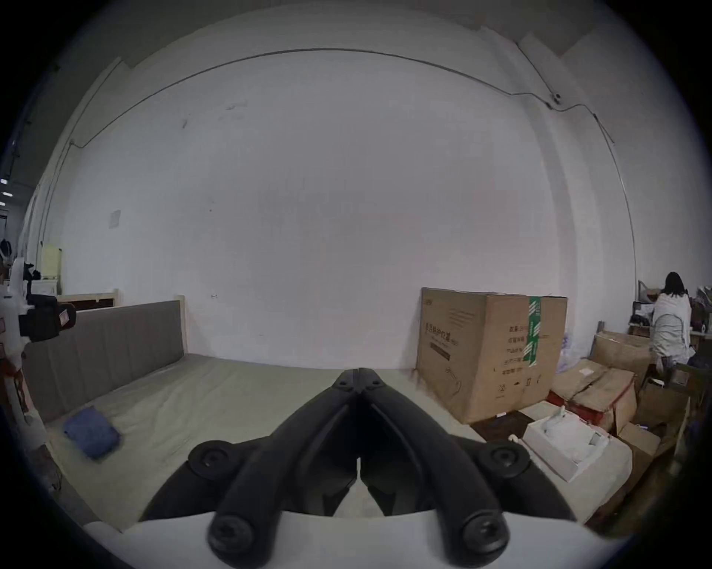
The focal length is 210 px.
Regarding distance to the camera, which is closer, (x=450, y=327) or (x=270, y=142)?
(x=450, y=327)

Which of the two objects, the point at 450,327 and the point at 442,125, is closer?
the point at 450,327

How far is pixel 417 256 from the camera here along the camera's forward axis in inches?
47.69

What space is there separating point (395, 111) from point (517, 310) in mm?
1493

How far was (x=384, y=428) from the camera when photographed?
6.8 centimetres

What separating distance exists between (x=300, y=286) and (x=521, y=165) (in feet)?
6.75

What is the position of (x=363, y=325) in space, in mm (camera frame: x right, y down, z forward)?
(42, 235, 1195)

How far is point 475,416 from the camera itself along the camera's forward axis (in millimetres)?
613

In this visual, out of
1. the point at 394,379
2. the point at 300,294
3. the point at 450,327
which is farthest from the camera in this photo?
the point at 300,294

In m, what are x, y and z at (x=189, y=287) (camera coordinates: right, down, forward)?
(-1.079, 0.017, 1.093)

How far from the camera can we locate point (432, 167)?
3.944ft

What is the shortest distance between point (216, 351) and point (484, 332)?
143.8 cm

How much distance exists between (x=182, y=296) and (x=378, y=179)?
1.47 meters

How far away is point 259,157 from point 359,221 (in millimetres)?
795

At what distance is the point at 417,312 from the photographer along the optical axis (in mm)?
1221

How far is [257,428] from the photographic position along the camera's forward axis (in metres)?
0.56

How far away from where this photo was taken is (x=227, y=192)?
1104 mm

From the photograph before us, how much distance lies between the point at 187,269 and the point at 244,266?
44.3cm

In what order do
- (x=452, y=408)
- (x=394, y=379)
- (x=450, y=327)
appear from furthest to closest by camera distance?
(x=394, y=379) > (x=450, y=327) > (x=452, y=408)

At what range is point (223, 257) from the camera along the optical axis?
111.5cm

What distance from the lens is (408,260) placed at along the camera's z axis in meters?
1.21

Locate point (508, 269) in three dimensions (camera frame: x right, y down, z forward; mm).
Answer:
(1116, -116, 1274)
